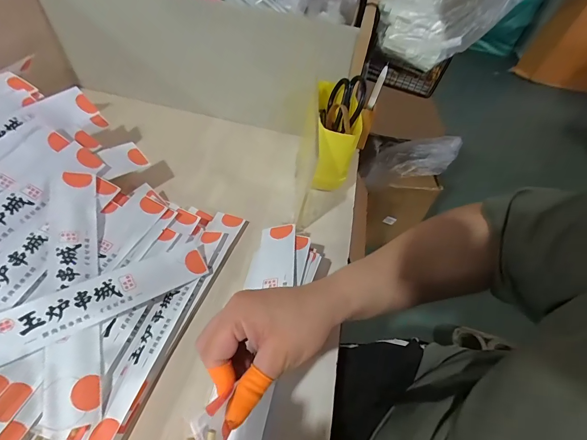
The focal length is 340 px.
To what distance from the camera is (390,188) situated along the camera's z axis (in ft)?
3.307

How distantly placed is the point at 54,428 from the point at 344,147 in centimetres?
44.5

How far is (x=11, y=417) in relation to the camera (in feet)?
0.972

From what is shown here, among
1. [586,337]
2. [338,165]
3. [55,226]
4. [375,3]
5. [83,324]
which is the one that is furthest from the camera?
[375,3]

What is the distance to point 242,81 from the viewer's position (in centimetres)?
65.3

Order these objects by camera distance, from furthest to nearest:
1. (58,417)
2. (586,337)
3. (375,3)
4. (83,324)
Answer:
(375,3), (83,324), (58,417), (586,337)

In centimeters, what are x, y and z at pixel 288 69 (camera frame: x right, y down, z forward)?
(-0.9, -26.5, 60.1)

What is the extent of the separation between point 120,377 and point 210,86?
0.538 metres

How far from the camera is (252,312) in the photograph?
0.265m

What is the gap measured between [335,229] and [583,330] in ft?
1.070

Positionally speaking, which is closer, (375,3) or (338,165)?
(338,165)

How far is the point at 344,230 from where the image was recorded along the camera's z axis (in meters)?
0.517

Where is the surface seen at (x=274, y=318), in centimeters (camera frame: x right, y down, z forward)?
(-1.4, 7.7, 26.6)

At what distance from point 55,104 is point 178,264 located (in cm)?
28.7

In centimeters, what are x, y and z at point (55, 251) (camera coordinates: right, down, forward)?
(-25.9, 3.5, 37.1)

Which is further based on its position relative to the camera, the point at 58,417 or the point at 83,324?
the point at 83,324

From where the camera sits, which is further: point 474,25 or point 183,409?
point 474,25

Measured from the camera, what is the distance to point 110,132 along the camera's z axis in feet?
1.975

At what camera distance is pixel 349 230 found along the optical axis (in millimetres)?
516

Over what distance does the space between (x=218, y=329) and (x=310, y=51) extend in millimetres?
460

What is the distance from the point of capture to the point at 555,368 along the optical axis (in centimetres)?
22.5

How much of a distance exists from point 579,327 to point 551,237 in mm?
73

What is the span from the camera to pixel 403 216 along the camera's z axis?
1101 mm
